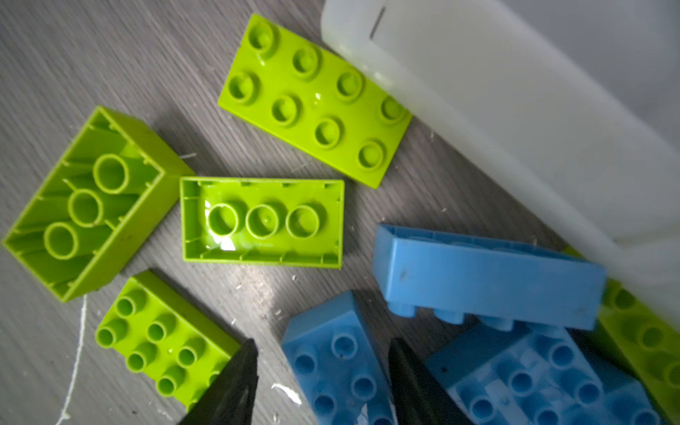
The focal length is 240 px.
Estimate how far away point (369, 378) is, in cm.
8.3
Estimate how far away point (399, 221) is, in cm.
10.3
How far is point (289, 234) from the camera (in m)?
0.097
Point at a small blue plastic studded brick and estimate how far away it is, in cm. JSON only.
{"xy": [330, 367], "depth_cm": 8.8}
